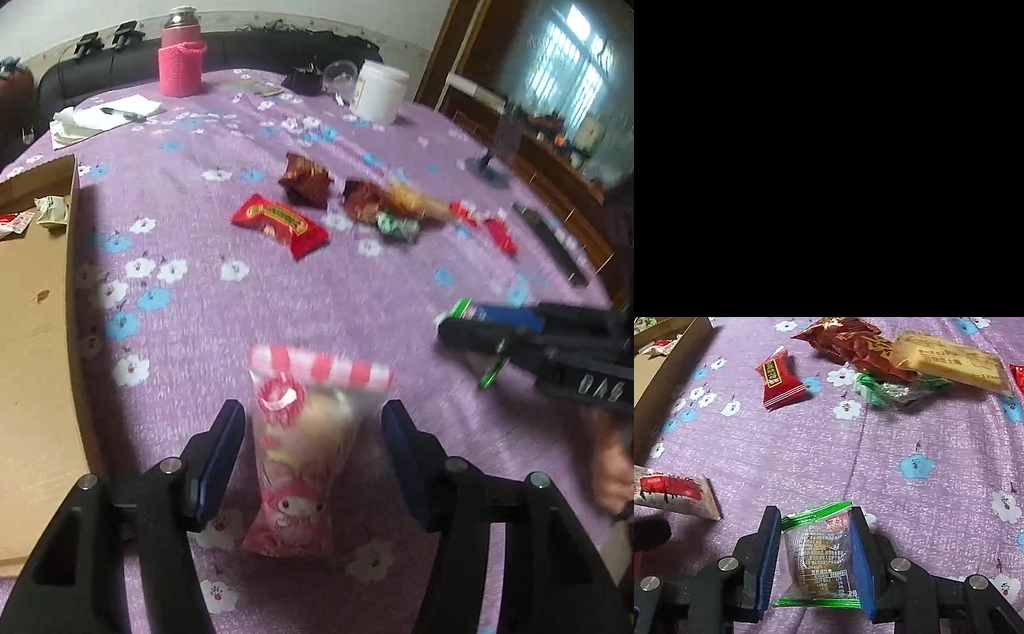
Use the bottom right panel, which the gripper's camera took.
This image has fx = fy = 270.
The range from the camera to the yellow cracker pack located at x=953, y=361 is 0.146 metres.
From the viewpoint of this photo, the white-and-red snack packet located at x=661, y=490 is 0.140 metres away.
The photo places the green foil wrapper located at x=890, y=389 at a depth of 0.157 metres.
Along the optical axis, the red bar packet located at x=782, y=383 lies beyond the point at x=964, y=593 by 0.120 metres.
